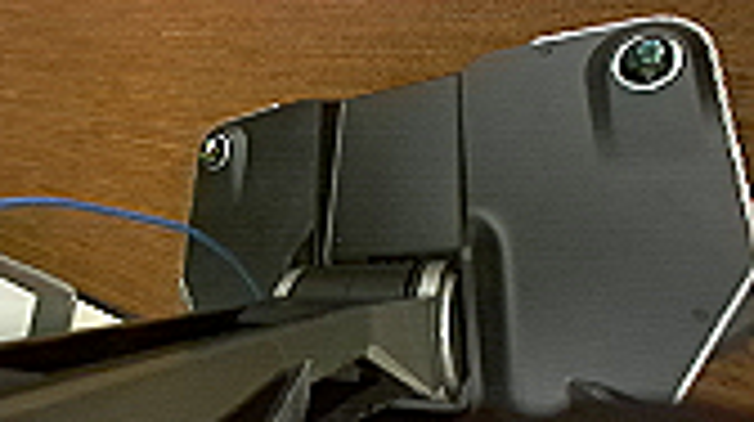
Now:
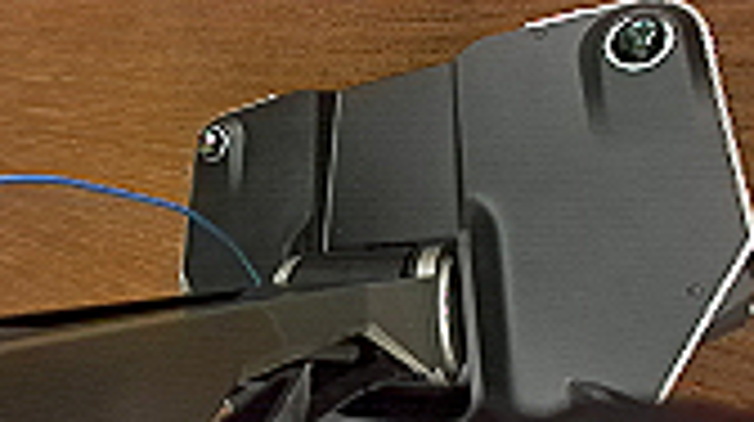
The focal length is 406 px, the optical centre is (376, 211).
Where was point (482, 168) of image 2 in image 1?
[487, 184]
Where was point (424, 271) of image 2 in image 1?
[427, 287]
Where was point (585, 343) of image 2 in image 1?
[589, 365]
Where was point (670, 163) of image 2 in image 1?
[677, 185]
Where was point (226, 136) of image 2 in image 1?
[227, 146]
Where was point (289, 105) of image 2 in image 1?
[292, 115]
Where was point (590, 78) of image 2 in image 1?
[597, 97]
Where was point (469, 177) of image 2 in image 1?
[473, 193]
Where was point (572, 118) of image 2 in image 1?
[578, 137]
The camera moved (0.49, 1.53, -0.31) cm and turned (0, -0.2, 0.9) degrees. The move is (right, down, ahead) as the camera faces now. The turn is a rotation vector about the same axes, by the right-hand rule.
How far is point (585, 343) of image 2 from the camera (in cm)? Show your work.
In image 1: (589, 365)
Lens distortion: small
Corrected for the turn = (589, 365) rotated by (0, 0.2, -0.9) degrees = (593, 362)
Parallax in y = 362 - 343 = 19 px
Pixels from centre = 362 - 211 = 151 px
Depth = (focal length * move down - pixels from centre * move ahead) / parallax = (406 * 1.53 - 151 * (-0.31)) / 19 = (621.18 - (-46.81)) / 19 = 667.99 / 19 = 35.2 cm
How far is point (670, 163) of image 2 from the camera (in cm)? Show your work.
In image 1: (677, 185)
Lens distortion: small
Corrected for the turn = (677, 185) rotated by (0, 0.2, -0.9) degrees = (679, 180)
Parallax in y = 180 - 163 = 17 px
Pixels from centre = 180 - 211 = -31 px
Depth = (focal length * move down - pixels from centre * move ahead) / parallax = (406 * 1.53 - (-31) * (-0.31)) / 17 = (621.18 - 9.61) / 17 = 611.57 / 17 = 36.0 cm
